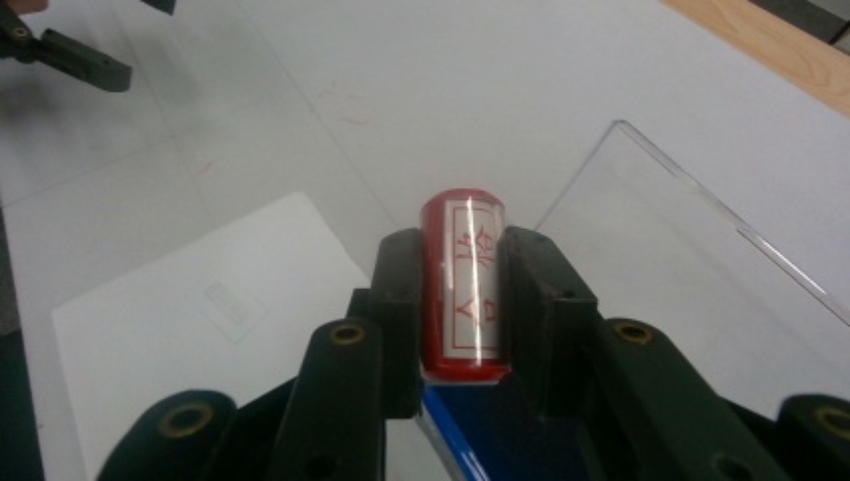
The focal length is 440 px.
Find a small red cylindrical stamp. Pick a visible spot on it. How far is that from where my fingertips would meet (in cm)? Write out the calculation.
Where the fingertips would meet: pixel (458, 265), depth ≈ 11.2 cm
Small red cylindrical stamp: pixel (464, 355), depth ≈ 8.5 cm
Ahead = object depth - fingertip depth = 8.5 - 11.2 = -2.7 cm
Right of the fingertips ≈ -0.1 cm
Down from the fingertips ≈ 1.6 cm
Distance = sqrt(ahead^2 + right^2 + down^2) = sqrt((-2.7)^2 + (-0.1)^2 + 1.6^2) = 3.1 cm
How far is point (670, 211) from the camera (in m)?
0.258
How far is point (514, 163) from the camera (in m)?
0.279
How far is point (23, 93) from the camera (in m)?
0.314
